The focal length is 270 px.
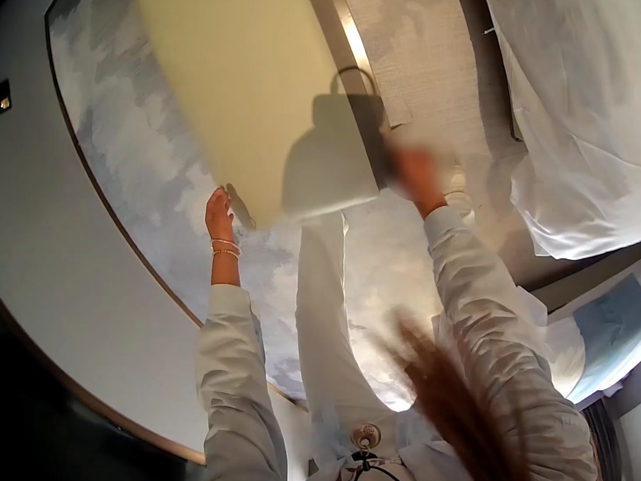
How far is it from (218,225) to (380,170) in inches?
12.77

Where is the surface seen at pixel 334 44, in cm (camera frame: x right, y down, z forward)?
(1.5, -33.3, 37.0)

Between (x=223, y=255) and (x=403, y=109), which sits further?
(x=403, y=109)

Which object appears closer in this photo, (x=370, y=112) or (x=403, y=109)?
(x=370, y=112)

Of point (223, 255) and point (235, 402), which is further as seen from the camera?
point (223, 255)

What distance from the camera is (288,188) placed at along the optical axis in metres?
0.52

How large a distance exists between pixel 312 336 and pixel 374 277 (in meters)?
0.63

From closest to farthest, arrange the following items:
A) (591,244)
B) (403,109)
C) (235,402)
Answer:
(235,402)
(591,244)
(403,109)

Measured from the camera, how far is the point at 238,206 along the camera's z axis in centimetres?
54.9

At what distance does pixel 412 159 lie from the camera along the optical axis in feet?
1.39

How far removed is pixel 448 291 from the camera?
30.9 cm

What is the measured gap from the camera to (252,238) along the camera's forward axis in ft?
3.41

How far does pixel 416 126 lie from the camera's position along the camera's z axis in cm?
75.1

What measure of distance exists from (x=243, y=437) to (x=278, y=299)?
1.01 metres

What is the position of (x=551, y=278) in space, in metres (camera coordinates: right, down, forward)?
(0.960, 0.175, 0.813)

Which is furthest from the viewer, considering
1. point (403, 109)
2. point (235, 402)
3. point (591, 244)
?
point (403, 109)

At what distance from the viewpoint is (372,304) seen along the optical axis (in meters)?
1.24

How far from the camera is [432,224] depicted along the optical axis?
1.229 feet

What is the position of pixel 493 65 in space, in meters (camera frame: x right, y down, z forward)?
(0.526, -0.552, 0.575)

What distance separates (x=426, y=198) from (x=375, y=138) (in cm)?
15.5

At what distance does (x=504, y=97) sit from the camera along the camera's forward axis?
25.15 inches

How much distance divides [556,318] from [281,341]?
135.8 centimetres

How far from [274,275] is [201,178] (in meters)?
0.51
